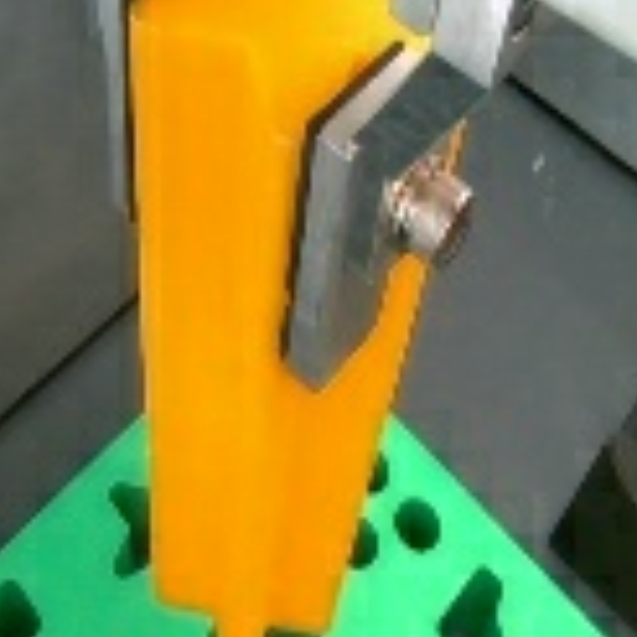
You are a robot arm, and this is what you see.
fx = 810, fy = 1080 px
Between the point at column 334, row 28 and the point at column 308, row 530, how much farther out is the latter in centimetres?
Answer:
6.4cm, approximately.
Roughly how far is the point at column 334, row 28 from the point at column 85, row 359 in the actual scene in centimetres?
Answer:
Just about 37.4cm.
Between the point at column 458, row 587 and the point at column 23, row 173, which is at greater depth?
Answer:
My answer is the point at column 23, row 173.
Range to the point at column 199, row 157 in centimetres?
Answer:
Looks like 13.4cm.
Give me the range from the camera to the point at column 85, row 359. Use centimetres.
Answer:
The camera is 47.5cm from the point at column 85, row 359.
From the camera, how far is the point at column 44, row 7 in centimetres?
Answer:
Somewhere near 45.1cm.
